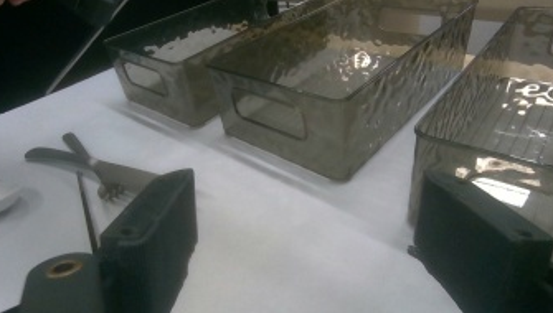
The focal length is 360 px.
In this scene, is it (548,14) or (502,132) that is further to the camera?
(548,14)

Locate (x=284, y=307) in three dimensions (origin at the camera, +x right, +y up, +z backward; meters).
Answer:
(0.005, -0.090, -0.212)

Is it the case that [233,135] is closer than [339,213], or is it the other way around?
[339,213]

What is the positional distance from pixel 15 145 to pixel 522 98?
55.2 centimetres

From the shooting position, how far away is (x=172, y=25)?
19.37 inches

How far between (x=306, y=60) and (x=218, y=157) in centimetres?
18.1

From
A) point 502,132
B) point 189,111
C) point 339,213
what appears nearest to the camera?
point 339,213

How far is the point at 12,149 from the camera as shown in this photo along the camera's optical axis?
0.406 meters

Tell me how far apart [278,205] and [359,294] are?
9.5 cm

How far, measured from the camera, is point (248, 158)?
13.25 inches

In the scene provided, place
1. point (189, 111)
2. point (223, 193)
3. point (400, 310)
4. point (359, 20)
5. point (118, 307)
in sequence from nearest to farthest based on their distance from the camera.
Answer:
point (118, 307), point (400, 310), point (223, 193), point (189, 111), point (359, 20)

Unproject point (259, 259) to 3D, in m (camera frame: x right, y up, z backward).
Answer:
(-0.011, -0.070, -0.243)

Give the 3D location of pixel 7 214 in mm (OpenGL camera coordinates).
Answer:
(-240, -52, -314)

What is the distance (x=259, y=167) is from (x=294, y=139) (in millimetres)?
45

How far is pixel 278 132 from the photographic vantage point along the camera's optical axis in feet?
1.020

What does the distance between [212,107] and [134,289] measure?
34.0 cm

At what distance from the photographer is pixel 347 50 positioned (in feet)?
1.648

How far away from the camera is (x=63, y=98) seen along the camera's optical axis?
19.77 inches

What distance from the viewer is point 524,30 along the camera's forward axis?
365 millimetres

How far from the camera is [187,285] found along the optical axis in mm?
232

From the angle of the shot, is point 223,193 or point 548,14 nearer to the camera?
point 223,193

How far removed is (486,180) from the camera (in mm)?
193

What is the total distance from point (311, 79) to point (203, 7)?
8.06 inches
